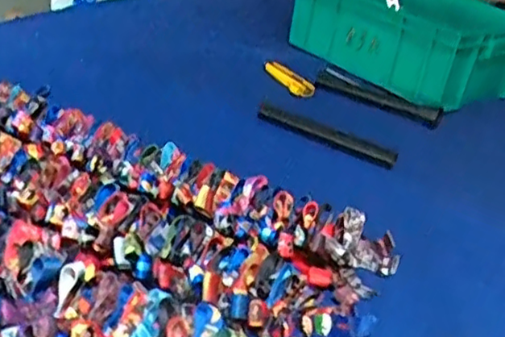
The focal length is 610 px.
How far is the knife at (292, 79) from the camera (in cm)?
106.7
